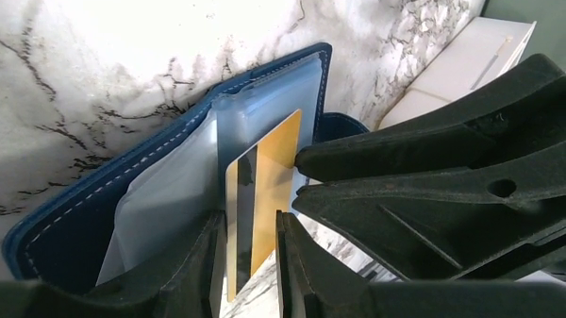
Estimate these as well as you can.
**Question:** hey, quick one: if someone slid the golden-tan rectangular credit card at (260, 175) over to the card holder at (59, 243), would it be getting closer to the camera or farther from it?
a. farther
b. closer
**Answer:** b

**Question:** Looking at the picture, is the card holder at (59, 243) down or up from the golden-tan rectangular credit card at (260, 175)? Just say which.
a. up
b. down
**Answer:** b

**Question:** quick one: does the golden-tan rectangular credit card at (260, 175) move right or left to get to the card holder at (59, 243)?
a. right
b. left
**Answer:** b

